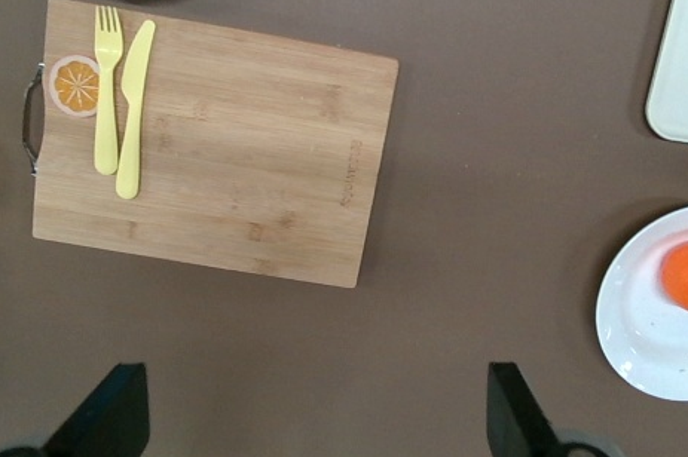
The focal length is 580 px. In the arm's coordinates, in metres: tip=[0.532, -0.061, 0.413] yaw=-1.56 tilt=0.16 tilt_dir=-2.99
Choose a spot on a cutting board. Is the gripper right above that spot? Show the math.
Cutting board: pixel (266, 125)
Where the gripper would land: (335, 120)
Error right in the image ~ -0.066 m
Error up in the image ~ -0.003 m
Image right, in the arm's axes = (cos(yaw), sin(yaw)) = (cos(-1.56), sin(-1.56)) = (0.011, -1.000)
Image up, in the arm's axes = (-sin(yaw), cos(yaw)) = (1.000, 0.011)
Move = error right * image right + error up * image up = -0.066 * (0.011, -1.000) + (-0.003) * (1.000, 0.011) = (-0.004, 0.066) m
Target = tip + move = (0.532, -0.061) + (-0.004, 0.066) = (0.528, 0.005) m
Length of the move = sqrt((-0.004)**2 + 0.066**2) = 0.066 m
Lined up (within 0.02 m)? 0.066 >= 0.02, so no
